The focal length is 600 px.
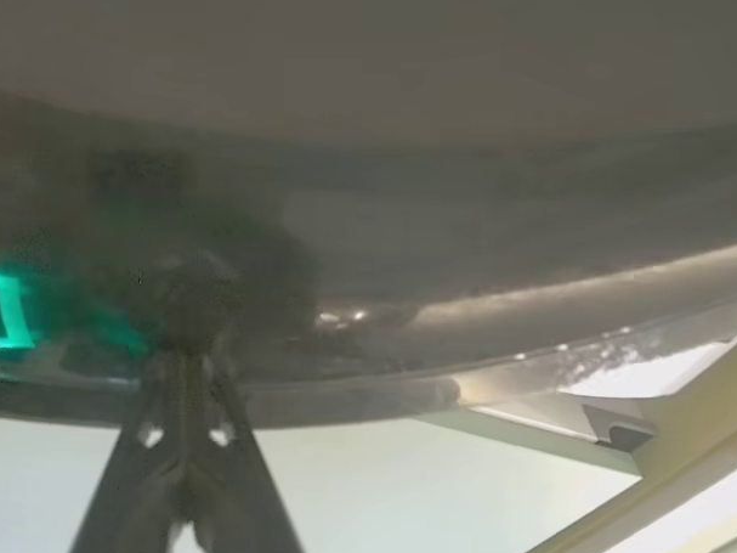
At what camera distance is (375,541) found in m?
0.43

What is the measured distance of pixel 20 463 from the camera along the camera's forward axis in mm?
336

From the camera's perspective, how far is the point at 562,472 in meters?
0.40

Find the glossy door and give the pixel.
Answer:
(400, 242)

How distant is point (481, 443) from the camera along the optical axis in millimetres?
364

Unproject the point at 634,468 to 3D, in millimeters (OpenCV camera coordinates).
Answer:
(161, 120, 419)

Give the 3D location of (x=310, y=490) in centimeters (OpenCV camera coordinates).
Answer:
(-3.5, 13.4, 37.2)

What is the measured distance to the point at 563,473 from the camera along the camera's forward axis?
403 mm

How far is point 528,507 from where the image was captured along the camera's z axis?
422 mm

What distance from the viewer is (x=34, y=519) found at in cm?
38.0

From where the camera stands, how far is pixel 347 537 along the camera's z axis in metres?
0.42
